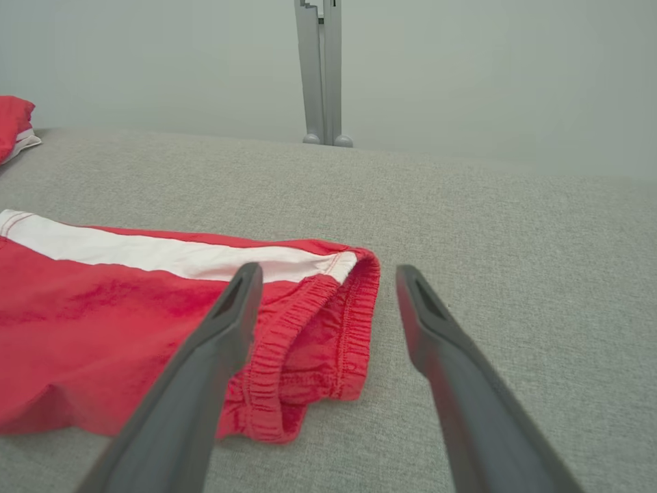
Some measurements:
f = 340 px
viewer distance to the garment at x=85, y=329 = 21.5 centimetres
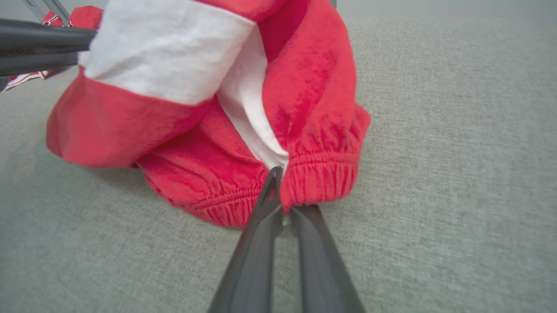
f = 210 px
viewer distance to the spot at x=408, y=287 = 8.5 centimetres
